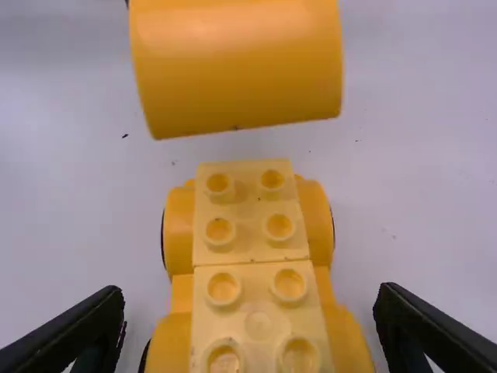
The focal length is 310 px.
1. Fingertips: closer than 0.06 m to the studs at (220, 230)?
Yes
